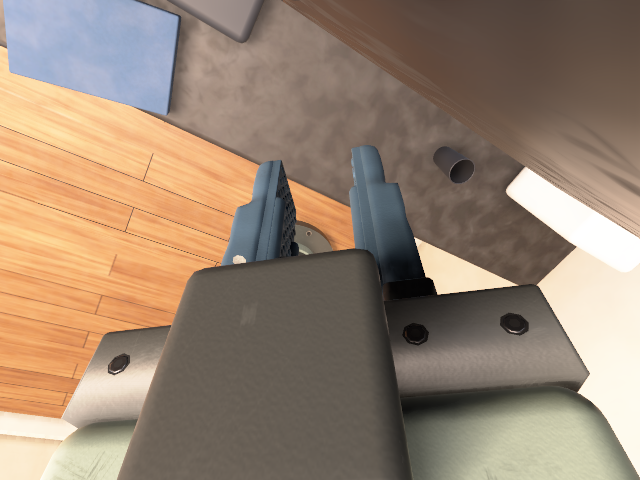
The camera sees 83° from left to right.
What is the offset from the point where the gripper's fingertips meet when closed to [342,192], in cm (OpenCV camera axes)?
(4.7, -7.5, 60.5)

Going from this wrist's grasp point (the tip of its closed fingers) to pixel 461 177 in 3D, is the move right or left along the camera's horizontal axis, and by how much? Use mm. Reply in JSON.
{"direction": "right", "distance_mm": 278}

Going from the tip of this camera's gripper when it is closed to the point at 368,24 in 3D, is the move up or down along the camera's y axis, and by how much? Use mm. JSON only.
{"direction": "up", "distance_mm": 34}

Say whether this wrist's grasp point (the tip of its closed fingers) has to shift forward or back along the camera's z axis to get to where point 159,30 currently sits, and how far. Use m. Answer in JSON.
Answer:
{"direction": "forward", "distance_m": 0.376}

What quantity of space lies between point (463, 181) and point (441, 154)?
0.232ft

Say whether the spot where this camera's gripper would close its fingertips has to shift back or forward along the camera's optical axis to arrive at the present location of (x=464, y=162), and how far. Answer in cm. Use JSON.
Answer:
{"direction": "forward", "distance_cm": 55.3}

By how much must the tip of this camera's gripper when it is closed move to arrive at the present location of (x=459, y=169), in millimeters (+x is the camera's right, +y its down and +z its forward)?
(280, -116, 566)

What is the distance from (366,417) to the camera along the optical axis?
0.038 m

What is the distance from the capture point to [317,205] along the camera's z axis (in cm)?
161.6

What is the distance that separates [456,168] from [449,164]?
5.8 cm

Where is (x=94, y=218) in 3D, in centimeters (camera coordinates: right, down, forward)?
(-92.8, -8.8, 147.9)

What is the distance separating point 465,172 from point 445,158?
4.9 centimetres

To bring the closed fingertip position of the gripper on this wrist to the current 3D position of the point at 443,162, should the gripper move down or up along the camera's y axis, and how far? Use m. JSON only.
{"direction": "up", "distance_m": 0.126}

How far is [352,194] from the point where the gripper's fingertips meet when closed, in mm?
37

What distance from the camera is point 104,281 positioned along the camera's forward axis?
5.425 ft

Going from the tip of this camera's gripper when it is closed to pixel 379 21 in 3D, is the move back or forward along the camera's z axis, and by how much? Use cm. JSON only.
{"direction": "back", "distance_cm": 7.3}

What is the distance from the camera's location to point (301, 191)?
61.59 inches

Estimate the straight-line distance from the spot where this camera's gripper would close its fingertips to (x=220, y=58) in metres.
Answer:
0.535

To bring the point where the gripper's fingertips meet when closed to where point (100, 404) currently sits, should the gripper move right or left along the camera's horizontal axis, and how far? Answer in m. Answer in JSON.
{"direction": "left", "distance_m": 0.043}

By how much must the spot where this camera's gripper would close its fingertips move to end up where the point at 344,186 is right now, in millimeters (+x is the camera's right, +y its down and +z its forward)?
(51, -87, 597)
